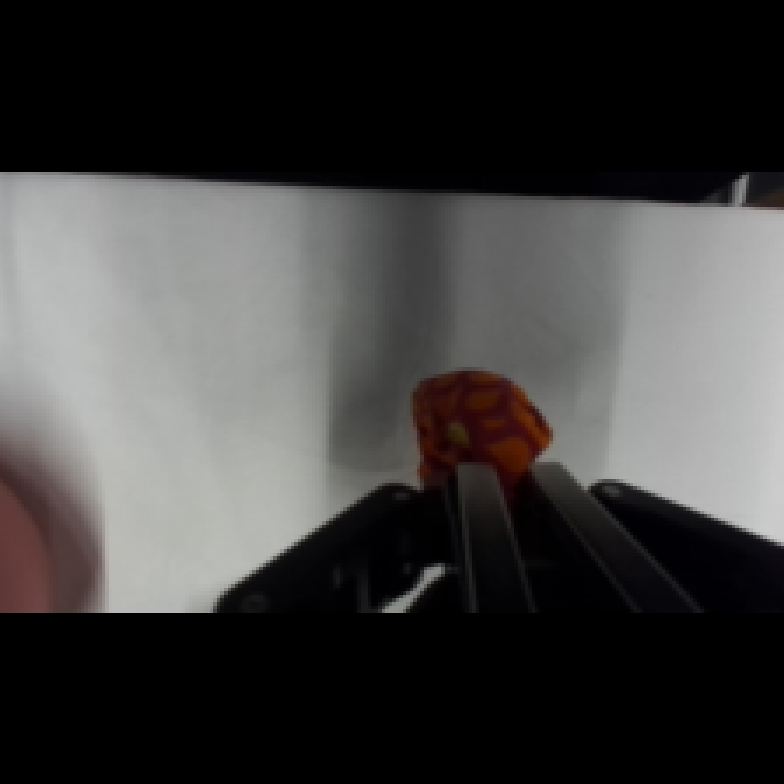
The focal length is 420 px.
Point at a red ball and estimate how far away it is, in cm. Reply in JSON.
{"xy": [477, 425], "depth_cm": 13.1}
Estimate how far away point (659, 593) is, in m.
0.071
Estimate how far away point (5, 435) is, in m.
0.198
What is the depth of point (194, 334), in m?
0.195
